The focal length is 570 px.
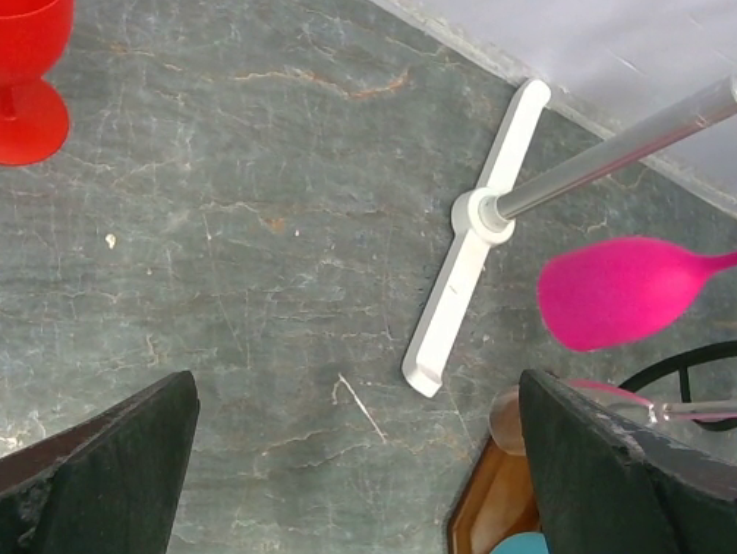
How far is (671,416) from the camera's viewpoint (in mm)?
329

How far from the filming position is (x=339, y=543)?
1.404ft

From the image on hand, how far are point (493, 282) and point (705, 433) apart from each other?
0.324m

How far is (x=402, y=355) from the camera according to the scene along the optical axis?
0.494 meters

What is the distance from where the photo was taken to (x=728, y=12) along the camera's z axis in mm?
512

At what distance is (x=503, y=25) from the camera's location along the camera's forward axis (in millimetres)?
581

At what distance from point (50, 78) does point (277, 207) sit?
19.0 centimetres

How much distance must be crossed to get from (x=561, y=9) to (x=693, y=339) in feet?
1.320

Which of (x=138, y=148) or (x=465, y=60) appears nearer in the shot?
(x=138, y=148)

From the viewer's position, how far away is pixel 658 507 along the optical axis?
0.075 m

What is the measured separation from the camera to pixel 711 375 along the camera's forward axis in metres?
0.670

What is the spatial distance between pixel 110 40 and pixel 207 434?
0.313m

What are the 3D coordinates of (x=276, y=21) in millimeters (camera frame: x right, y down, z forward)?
(-83, -229, 522)

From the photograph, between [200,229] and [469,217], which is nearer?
[200,229]

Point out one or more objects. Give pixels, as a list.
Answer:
- red glass [5,41]

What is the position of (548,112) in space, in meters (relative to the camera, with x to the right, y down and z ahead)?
(0.203, -0.185, 0.653)

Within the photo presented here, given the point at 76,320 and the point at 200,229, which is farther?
the point at 200,229

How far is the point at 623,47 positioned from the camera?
570mm
